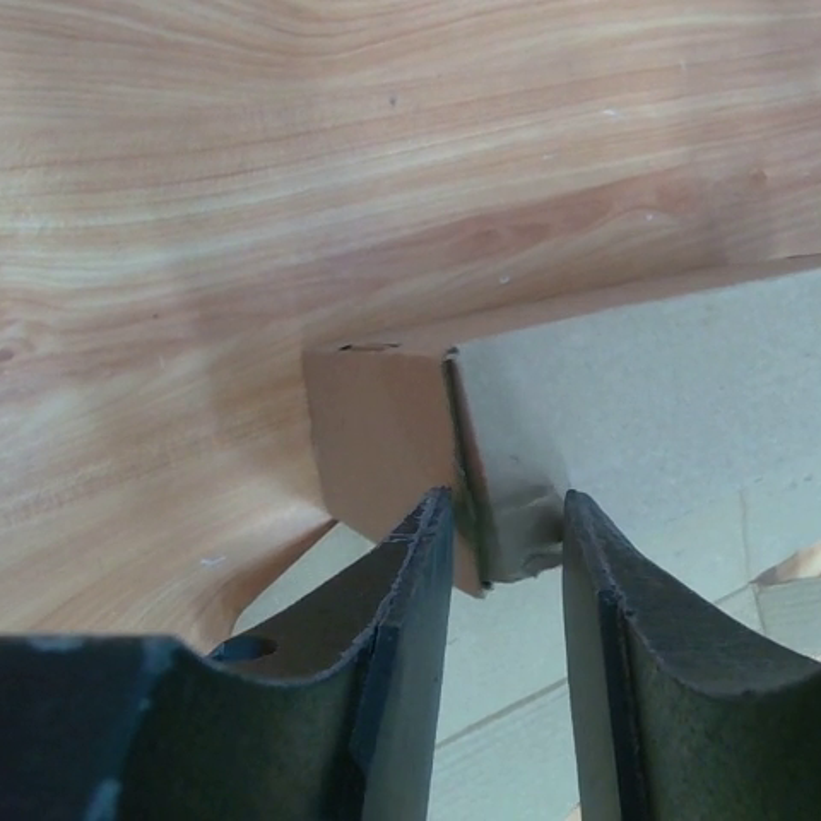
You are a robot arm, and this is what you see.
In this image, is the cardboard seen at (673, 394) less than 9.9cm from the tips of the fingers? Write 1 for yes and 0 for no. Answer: 1
